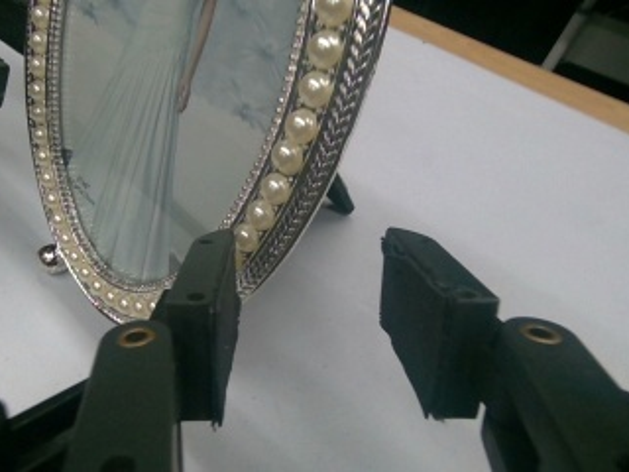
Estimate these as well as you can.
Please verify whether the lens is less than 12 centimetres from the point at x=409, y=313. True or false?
True
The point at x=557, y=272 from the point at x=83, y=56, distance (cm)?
22.8 centimetres
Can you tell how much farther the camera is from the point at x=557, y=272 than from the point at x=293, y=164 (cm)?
13.6 centimetres
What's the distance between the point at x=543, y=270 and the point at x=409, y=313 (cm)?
16.4 centimetres
